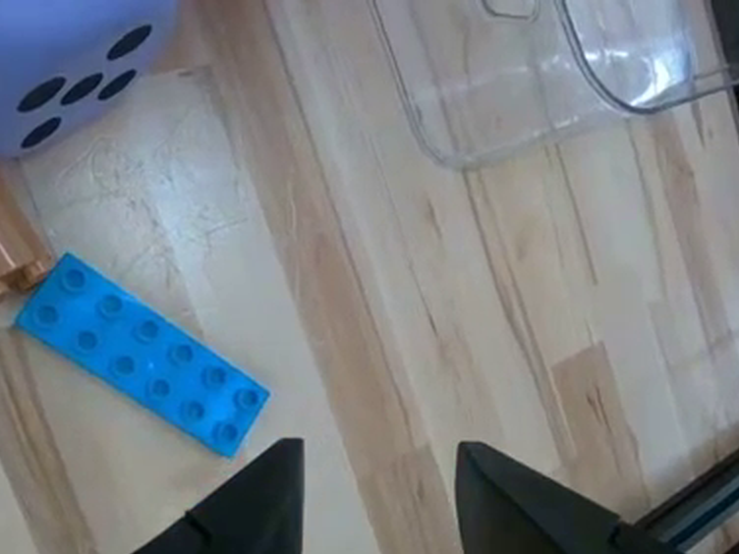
(1) If an object sitting exactly at the photo's centre swapped places with the blue brick at <83, 315>, which way would the blue brick at <83, 315> move, left or right?
Solution: right
(2) After rotating the image 180 degrees, would the blue brick at <83, 315> be shown lower than the purple die at <14, 67>?
Solution: no
